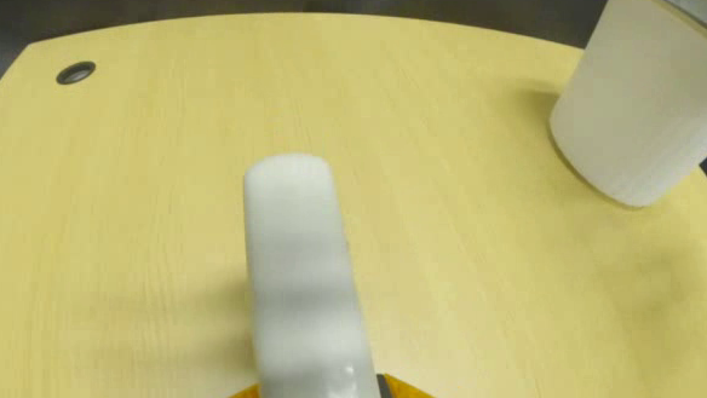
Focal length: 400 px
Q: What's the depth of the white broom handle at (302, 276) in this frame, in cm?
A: Around 12.2 cm.
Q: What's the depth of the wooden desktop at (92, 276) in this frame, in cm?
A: Around 24.5 cm.
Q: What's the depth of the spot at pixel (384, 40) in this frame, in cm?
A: Around 54.9 cm.
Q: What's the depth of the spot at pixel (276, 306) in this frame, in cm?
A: Around 11.6 cm.
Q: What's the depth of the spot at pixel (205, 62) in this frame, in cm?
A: Around 45.1 cm.
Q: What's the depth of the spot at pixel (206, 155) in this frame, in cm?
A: Around 34.3 cm.
